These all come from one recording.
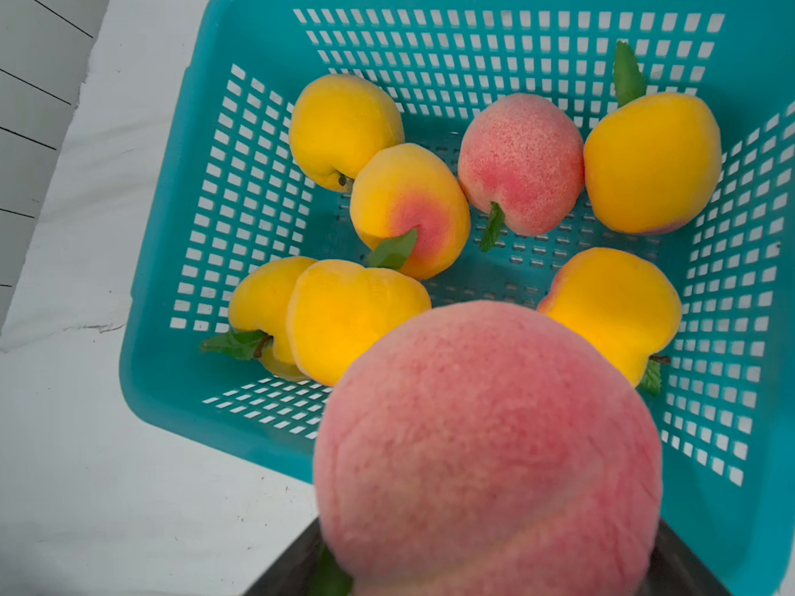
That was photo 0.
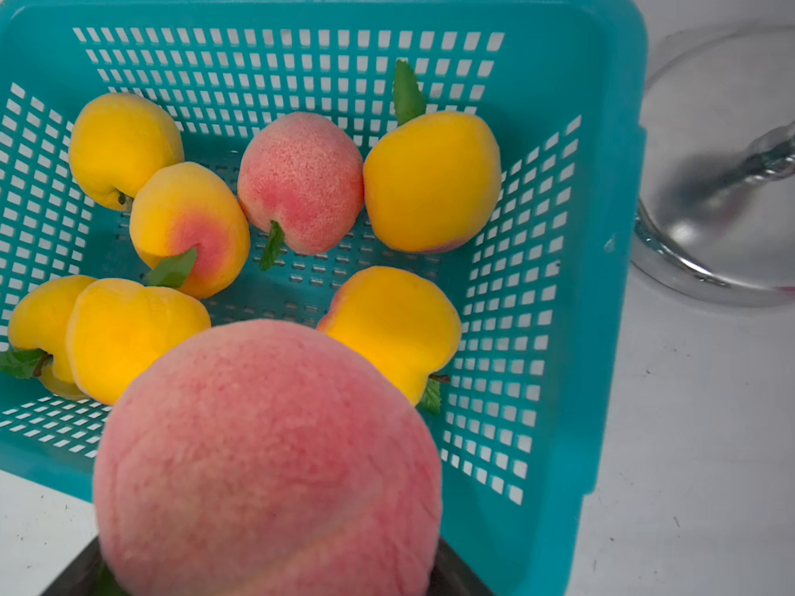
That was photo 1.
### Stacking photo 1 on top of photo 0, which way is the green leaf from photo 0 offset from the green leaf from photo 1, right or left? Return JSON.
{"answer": "right"}

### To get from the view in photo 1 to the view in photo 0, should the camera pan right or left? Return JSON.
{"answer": "left"}

